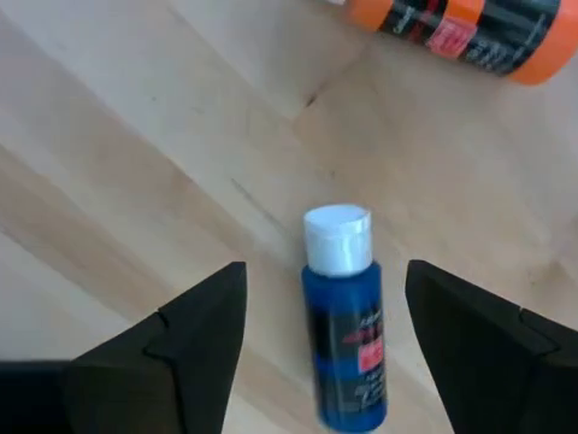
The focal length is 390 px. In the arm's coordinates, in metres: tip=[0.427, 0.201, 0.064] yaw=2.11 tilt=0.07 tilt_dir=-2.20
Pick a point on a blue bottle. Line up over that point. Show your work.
Blue bottle: pixel (342, 271)
Where the gripper would land: (330, 228)
Error right in the picture ≈ 0.006 m
Error up in the picture ≈ -0.016 m
Picture right, in the arm's axes = (cos(yaw), sin(yaw)) = (cos(2.11), sin(2.11)) = (-0.513, 0.858)
Picture up, in the arm's axes = (-sin(yaw), cos(yaw)) = (-0.858, -0.513)
Move = error right × picture right + error up × picture up = 0.006 × (-0.513, 0.858) + (-0.016) × (-0.858, -0.513) = (0.011, 0.013) m
New position = tip + move = (0.427, 0.201) + (0.011, 0.013) = (0.438, 0.214) m
Distance to move = √(0.011² + 0.013²) = 0.017 m
Already lined up (within 0.02 m)? 0.017 < 0.02, so yes
